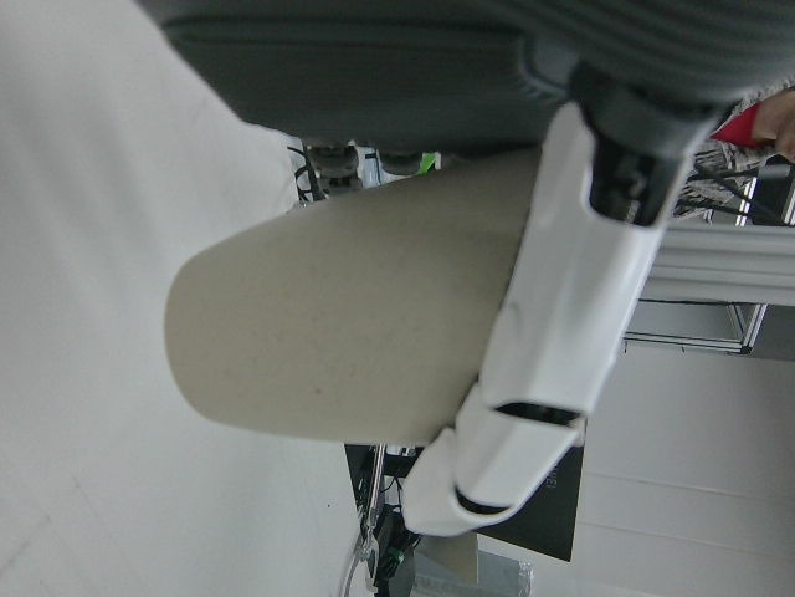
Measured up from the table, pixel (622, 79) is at 278 mm.
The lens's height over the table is 273 mm.
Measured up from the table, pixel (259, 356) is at 211 mm.
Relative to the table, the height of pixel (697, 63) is 286 mm.
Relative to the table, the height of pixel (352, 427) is 232 mm.
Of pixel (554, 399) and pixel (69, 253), pixel (69, 253) is lower.
